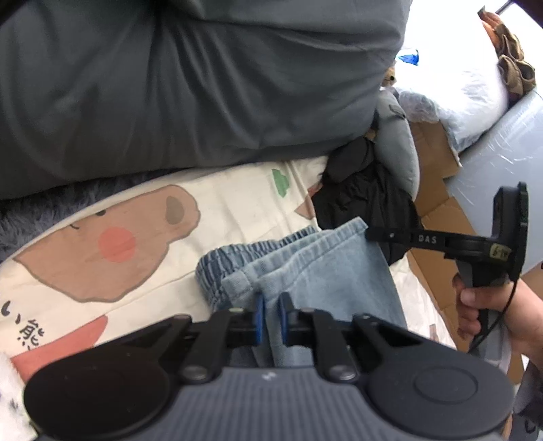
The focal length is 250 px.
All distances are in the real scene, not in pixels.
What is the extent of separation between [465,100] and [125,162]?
2.481 ft

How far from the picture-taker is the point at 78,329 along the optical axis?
0.144m

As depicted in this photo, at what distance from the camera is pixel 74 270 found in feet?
0.540

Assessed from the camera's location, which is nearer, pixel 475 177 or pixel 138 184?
pixel 138 184

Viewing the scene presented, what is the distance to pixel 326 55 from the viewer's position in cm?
26.5

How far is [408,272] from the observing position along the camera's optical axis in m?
0.523

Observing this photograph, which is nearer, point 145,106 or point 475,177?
point 145,106

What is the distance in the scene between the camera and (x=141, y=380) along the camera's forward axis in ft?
0.162

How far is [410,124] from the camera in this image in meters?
0.589

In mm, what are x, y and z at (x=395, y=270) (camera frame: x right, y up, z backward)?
(257, -79, -472)

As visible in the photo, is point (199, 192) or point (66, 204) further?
point (199, 192)

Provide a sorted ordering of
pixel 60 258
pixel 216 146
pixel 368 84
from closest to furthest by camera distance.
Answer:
1. pixel 60 258
2. pixel 216 146
3. pixel 368 84

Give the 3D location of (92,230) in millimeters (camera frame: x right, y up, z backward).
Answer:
(-168, 2, -192)

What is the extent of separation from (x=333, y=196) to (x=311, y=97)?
0.175m

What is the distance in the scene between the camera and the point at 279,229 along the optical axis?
1.146 feet

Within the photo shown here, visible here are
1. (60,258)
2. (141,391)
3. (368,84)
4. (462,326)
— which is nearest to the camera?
(141,391)

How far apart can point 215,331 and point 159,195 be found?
217 millimetres

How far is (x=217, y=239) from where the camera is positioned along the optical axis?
0.918 feet

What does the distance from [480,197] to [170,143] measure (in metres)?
0.790

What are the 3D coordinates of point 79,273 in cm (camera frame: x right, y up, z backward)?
(-16.5, -3.5, -16.7)

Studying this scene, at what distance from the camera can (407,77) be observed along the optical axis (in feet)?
1.630

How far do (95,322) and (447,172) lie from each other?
80.7 centimetres

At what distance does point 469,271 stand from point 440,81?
573 mm
